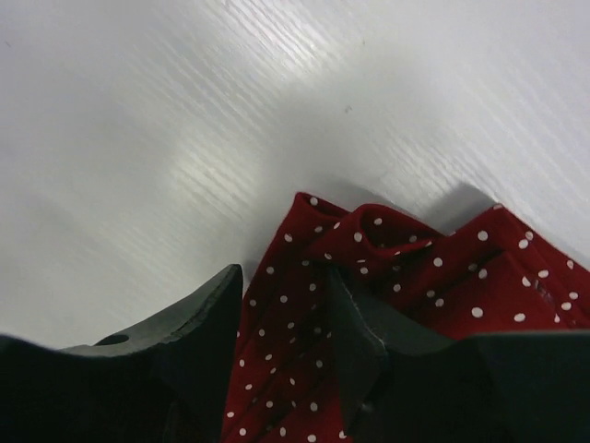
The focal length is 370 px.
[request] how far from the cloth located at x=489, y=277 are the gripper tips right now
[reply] 7.4 cm
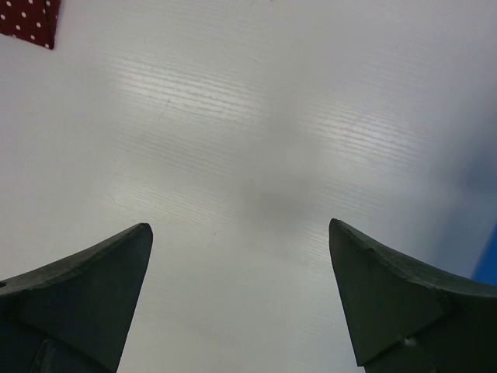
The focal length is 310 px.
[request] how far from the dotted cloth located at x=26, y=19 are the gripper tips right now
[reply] 31.1 cm
